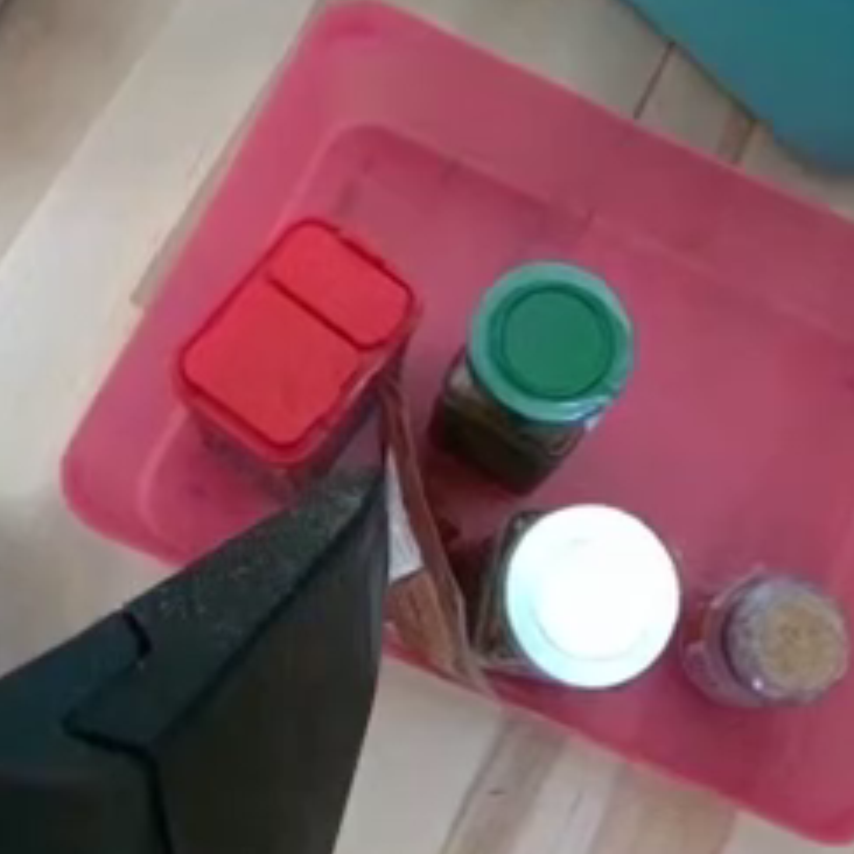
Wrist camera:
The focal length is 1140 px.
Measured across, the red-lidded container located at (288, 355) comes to 66 mm.
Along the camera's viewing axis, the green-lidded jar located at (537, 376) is 296 mm out.
